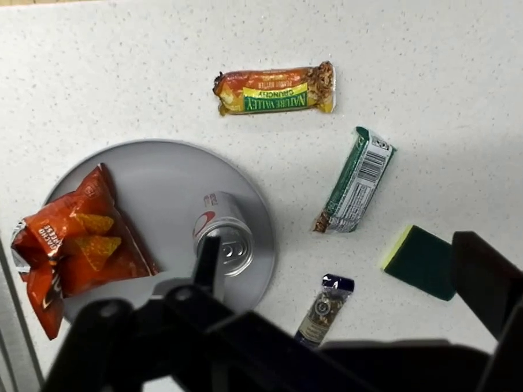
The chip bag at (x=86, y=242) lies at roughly 42.5 centimetres from the camera.
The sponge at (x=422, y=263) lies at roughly 54.7 centimetres from the camera.
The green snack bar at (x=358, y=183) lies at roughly 48.7 centimetres from the camera.
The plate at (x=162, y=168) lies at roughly 46.1 centimetres from the camera.
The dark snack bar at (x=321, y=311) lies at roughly 55.0 centimetres from the camera.
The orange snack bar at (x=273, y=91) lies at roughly 43.8 centimetres from the camera.
